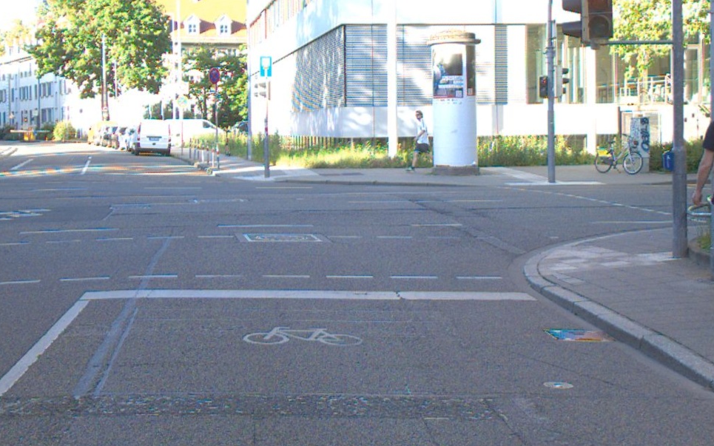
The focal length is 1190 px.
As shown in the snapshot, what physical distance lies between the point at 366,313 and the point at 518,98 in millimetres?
38728

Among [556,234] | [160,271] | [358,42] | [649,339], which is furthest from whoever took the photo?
[358,42]

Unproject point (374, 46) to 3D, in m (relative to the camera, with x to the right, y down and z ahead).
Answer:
(0.68, -6.66, 46.92)

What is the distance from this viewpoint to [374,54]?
4697cm

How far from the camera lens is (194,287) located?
38.6 ft

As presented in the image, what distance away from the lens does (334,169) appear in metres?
39.6

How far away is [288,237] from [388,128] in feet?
101

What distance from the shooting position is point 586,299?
1097 cm

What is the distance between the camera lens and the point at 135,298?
35.4ft

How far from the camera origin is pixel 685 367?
840 centimetres

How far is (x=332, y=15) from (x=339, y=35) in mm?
1061

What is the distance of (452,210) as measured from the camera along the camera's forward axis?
21595mm

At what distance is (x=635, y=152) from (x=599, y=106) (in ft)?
41.3

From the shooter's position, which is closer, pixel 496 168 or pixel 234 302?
pixel 234 302

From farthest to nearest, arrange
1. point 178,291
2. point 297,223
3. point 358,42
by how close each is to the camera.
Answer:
point 358,42 → point 297,223 → point 178,291

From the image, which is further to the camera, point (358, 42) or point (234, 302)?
point (358, 42)

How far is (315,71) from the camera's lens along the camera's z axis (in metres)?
55.5

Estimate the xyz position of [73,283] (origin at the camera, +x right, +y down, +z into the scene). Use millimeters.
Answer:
(-2874, 584, 12099)

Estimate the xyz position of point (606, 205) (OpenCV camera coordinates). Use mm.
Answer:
(4633, -314, 22431)

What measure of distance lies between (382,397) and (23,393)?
2.14 m

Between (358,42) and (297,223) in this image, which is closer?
(297,223)

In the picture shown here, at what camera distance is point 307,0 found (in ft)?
192

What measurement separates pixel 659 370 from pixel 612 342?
1.09 meters
